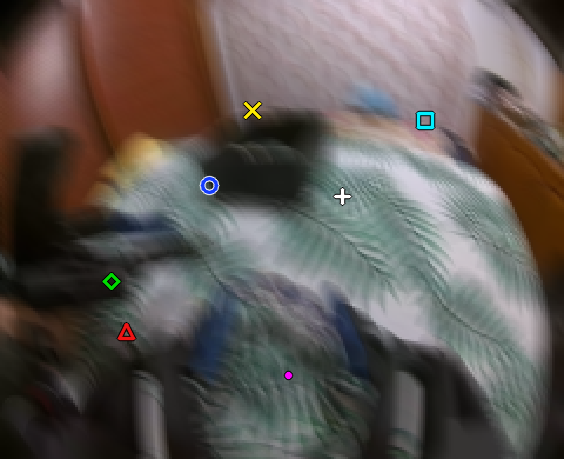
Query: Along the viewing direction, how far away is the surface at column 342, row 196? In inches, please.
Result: 8.6 inches.
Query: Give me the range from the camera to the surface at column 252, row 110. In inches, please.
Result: 80.5 inches.
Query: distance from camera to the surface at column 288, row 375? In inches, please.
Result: 4.5 inches.
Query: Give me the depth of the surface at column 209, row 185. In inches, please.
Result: 9.8 inches.
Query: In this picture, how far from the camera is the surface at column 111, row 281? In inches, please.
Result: 3.6 inches.
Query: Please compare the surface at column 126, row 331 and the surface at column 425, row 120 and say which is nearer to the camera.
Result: The surface at column 126, row 331.
